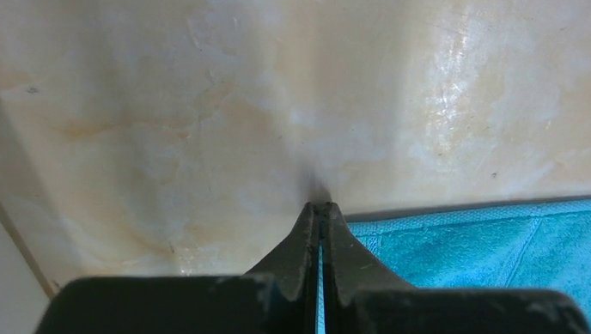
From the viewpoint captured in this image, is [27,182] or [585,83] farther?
[27,182]

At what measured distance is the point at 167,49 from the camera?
4.67 inches

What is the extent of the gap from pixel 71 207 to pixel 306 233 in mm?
98

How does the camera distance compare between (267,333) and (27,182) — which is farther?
(27,182)

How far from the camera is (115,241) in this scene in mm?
157

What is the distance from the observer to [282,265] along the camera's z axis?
86 millimetres

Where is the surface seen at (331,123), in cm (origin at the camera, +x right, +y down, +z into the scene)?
(1.3, -1.5, 13.0)

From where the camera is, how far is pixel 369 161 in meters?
0.138

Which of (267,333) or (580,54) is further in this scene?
(580,54)

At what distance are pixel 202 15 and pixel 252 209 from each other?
0.073 metres

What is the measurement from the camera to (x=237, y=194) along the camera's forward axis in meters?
0.146

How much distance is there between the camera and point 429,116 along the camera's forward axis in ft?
0.422

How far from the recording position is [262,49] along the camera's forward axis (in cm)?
11.8

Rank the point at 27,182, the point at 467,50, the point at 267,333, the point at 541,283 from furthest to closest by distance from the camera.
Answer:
1. the point at 541,283
2. the point at 27,182
3. the point at 467,50
4. the point at 267,333

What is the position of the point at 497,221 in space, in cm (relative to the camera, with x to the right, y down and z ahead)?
(8.5, 2.3, 15.0)

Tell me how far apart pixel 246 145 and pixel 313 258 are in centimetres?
5.5

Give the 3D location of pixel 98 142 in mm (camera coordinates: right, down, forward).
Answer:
(-69, -9, 135)

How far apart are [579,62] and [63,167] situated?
0.185 m

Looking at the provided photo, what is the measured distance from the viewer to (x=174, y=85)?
0.408 feet

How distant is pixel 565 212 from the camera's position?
0.487 ft

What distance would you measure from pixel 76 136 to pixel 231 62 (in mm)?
62

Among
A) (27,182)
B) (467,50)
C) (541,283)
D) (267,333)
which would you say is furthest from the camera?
(541,283)
